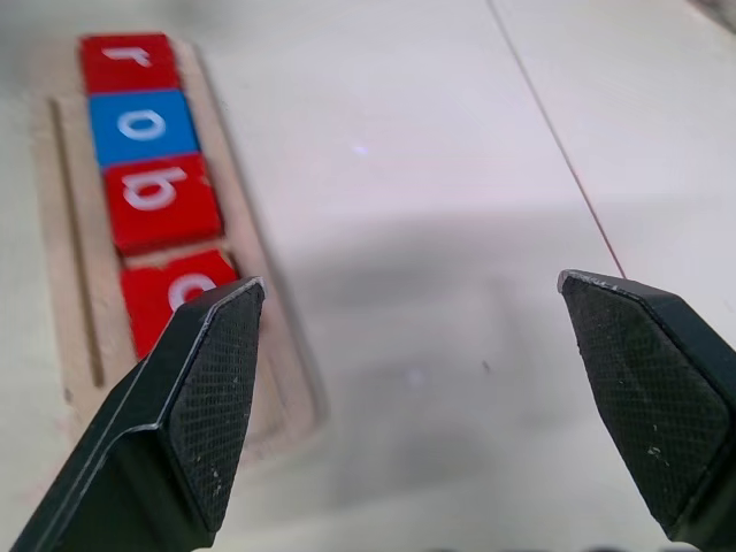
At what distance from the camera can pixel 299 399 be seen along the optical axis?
133mm

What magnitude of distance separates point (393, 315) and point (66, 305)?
9.9cm

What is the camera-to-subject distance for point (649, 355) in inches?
2.82

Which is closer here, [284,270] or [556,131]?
[284,270]

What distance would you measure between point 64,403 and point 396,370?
0.307 ft

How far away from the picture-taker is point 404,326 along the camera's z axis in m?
0.15

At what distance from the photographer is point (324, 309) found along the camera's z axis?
14.8cm

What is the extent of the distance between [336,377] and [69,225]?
0.315 ft

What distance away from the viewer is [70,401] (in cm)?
12.0

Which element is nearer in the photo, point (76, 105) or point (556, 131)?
point (76, 105)

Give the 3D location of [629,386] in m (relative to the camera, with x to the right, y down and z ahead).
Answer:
(0.046, 0.019, 0.077)

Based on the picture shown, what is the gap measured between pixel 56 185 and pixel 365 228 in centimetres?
10.3

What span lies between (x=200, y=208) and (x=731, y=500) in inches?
5.51

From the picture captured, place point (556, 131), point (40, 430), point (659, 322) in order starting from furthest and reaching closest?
point (556, 131)
point (40, 430)
point (659, 322)

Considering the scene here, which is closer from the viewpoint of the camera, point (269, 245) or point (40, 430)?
point (40, 430)

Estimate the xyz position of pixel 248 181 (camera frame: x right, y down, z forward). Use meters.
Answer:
(-0.041, -0.034, 0.163)

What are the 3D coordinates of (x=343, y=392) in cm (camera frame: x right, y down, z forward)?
(-0.6, 3.6, 13.7)

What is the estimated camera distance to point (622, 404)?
0.262 ft

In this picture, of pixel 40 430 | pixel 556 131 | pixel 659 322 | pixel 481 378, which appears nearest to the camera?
pixel 659 322

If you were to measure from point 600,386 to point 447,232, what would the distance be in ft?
0.30

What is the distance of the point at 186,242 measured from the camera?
14.1cm

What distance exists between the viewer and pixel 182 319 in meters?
0.07

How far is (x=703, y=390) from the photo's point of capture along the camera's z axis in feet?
0.20
